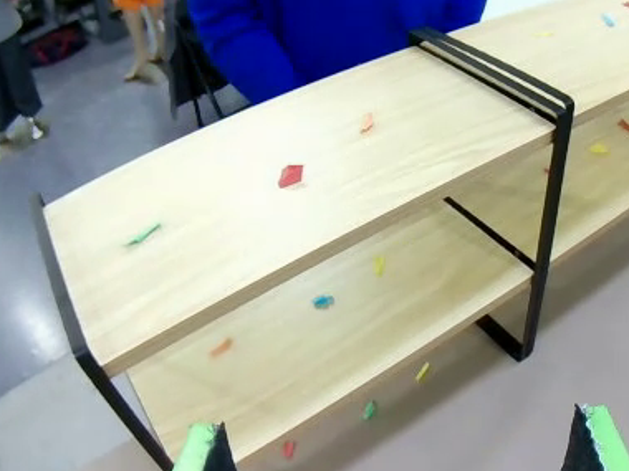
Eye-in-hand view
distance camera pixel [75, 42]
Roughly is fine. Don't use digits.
twelve feet

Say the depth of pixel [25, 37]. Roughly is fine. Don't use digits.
twelve feet

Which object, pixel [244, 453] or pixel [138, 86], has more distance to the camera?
pixel [138, 86]

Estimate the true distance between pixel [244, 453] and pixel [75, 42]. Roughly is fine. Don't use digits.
twelve feet

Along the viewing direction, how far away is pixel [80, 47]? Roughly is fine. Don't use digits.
twelve feet

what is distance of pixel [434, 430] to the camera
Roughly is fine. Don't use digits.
two feet

